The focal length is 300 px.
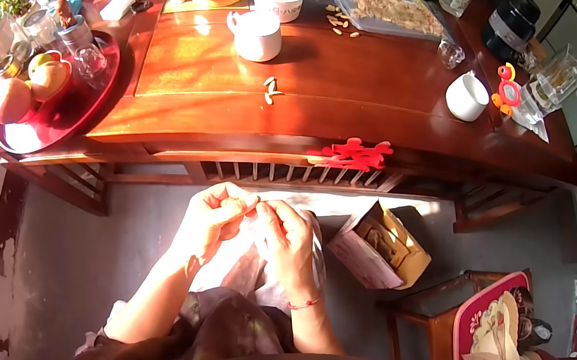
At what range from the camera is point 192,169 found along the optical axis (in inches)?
39.69

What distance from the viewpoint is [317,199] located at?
1210mm

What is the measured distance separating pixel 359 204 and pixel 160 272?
99.0cm

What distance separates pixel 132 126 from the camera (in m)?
0.446

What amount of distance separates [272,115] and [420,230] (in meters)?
1.002

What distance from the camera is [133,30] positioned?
1.737ft

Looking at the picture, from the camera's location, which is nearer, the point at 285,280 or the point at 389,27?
the point at 285,280

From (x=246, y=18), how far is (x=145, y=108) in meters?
0.240

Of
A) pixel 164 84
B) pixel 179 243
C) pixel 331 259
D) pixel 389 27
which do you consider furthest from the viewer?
pixel 331 259

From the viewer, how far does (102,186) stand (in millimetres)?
1055

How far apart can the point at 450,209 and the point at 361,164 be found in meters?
0.906

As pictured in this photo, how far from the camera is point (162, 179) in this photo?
1.115m

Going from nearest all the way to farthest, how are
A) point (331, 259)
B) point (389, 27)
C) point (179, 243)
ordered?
point (179, 243)
point (389, 27)
point (331, 259)

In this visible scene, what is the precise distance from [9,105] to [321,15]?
637 millimetres

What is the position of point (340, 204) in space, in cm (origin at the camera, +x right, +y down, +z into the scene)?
(21.5, 9.5, 121.4)

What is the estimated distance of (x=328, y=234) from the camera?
1.209 meters

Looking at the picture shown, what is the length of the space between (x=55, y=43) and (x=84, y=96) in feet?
0.566

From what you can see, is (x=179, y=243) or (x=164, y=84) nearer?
(x=179, y=243)

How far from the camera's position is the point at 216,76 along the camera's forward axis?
498 millimetres

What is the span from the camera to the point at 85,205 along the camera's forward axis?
0.985 meters

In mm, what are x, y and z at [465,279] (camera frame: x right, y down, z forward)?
(787, 383, 1068)

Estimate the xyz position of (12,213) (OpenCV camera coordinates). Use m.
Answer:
(-1.213, 0.108, 0.889)

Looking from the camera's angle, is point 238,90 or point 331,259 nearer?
point 238,90
